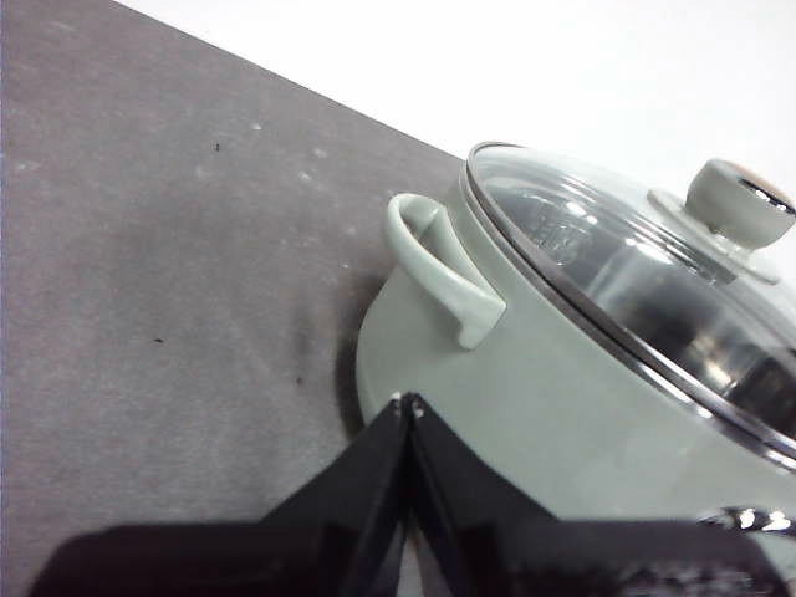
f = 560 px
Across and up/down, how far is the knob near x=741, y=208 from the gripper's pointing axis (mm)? Go 143 mm right and 23 mm up.
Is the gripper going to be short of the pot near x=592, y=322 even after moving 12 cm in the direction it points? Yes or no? no
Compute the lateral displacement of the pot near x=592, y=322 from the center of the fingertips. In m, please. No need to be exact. That's 0.06 m right.
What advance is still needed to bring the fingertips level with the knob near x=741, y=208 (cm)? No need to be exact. Approximately 13 cm.
